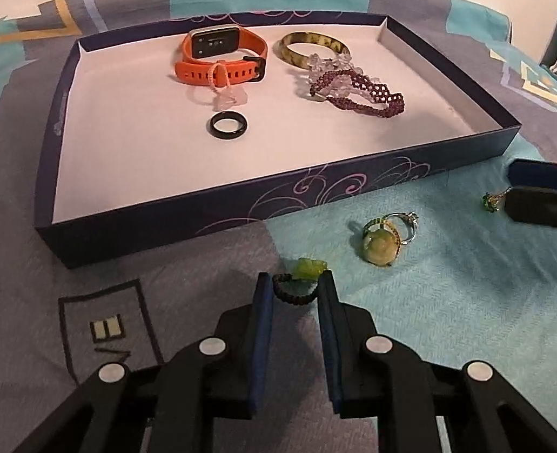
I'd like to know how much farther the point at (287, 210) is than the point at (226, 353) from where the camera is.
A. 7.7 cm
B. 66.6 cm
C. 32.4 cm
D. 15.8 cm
A. 7.7 cm

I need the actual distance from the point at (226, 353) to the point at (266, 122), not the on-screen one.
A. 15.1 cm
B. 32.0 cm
A. 15.1 cm

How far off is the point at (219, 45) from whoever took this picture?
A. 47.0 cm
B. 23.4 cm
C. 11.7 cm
B. 23.4 cm

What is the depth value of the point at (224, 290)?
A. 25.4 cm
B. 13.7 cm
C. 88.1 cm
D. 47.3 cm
B. 13.7 cm

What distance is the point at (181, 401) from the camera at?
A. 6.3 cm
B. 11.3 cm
A. 6.3 cm

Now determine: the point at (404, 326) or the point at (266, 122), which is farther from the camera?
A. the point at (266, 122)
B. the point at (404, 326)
A. the point at (266, 122)

